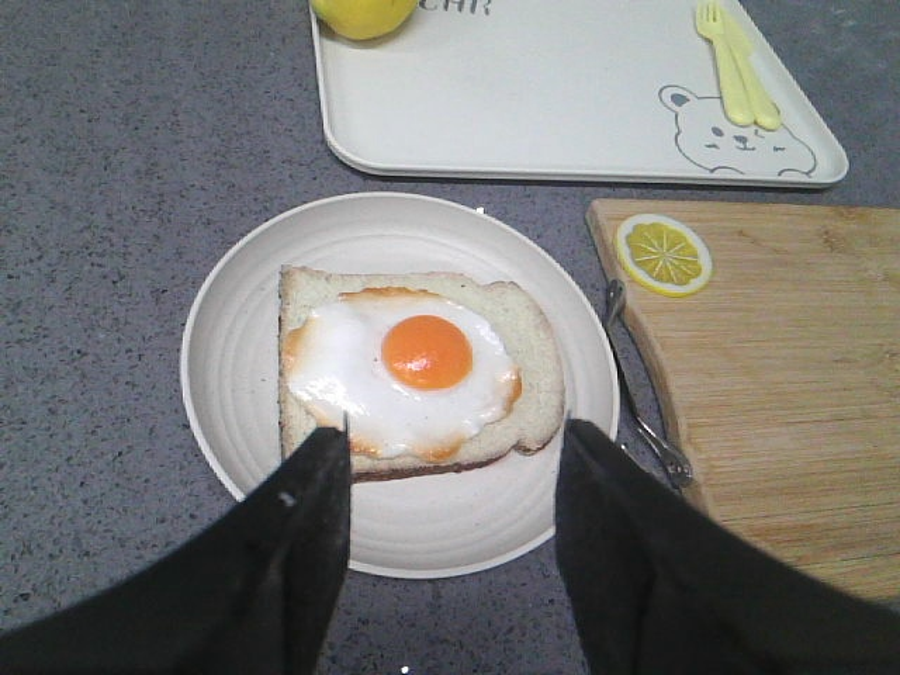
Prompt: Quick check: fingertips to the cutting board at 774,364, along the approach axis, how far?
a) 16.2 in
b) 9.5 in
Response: b

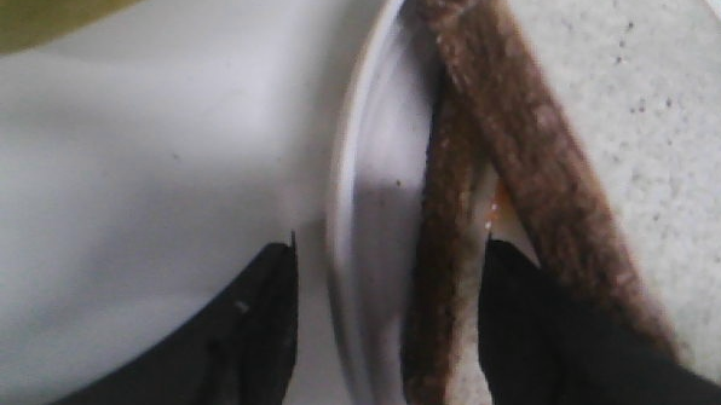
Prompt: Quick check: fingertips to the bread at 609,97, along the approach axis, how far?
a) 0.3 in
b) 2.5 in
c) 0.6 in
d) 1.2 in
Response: d

